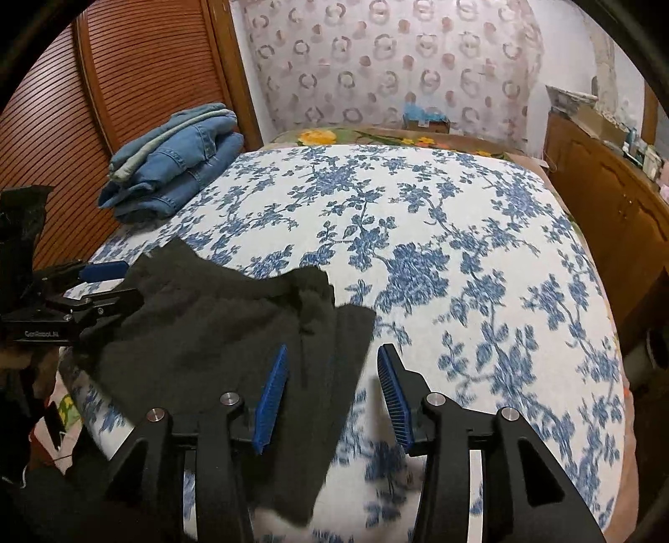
**Is the spot at (x=340, y=403) in excess of 22 centimetres from the lens?**
No.

**Is the spot at (x=287, y=133) in excess of 300 centimetres from the lens?**
No.

**Is the spot at (x=529, y=211) in excess of 40 centimetres from the lens?**
No.

**Is the spot at (x=193, y=311) in excess of 20 centimetres from the lens?**
No.

